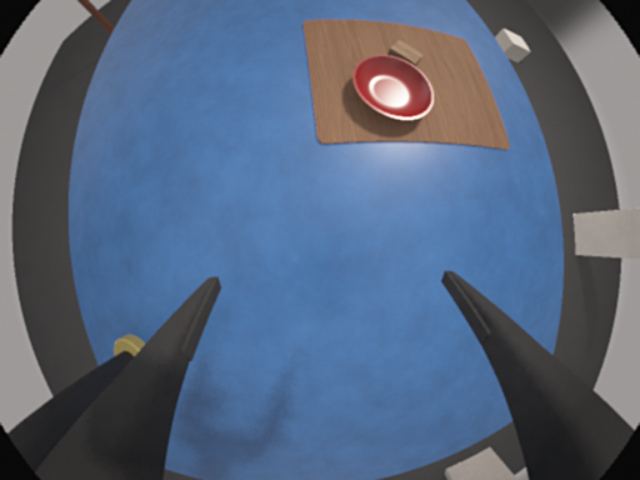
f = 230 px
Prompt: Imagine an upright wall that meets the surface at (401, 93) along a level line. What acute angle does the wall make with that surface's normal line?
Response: about 0°

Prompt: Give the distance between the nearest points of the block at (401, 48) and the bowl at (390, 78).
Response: about 0.4 inches

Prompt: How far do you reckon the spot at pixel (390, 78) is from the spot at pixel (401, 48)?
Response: about 2.5 inches

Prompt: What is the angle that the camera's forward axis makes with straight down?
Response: about 1°

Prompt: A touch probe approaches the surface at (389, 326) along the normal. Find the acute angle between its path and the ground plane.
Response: about 90°

